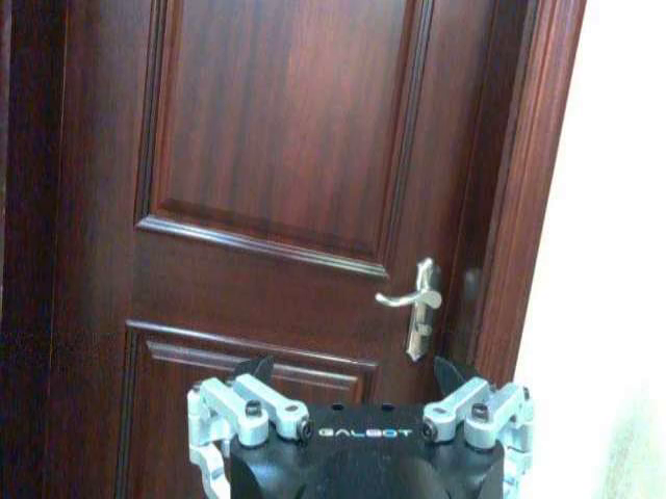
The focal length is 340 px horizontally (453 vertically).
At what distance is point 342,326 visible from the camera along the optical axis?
61.4 cm

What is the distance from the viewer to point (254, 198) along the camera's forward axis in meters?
0.564

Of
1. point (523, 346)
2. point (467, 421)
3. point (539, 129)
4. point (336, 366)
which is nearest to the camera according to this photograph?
point (467, 421)

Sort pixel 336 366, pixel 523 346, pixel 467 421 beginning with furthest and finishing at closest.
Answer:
pixel 336 366 > pixel 523 346 > pixel 467 421

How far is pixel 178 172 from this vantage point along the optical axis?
54.1cm

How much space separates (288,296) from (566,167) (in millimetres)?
473

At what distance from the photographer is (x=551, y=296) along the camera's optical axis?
542 millimetres

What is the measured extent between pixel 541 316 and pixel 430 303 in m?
0.175

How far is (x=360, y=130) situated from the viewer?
572 mm

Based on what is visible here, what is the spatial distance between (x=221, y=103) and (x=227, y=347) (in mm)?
307

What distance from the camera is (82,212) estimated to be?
0.515 m

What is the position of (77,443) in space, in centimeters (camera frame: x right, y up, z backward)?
(-42.8, -23.7, -56.2)

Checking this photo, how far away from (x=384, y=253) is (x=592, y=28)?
0.401 metres

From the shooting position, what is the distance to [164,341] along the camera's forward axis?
56.9cm

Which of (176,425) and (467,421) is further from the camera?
(176,425)

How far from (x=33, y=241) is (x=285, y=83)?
15.63 inches

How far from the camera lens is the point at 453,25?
563 millimetres

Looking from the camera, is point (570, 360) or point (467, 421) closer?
point (467, 421)

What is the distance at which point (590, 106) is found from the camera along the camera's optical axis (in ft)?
1.679

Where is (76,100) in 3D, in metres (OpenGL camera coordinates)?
(-0.379, 0.169, -0.496)

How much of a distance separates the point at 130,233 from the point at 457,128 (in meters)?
0.559

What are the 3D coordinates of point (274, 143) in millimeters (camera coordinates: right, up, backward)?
(-100, 135, -557)
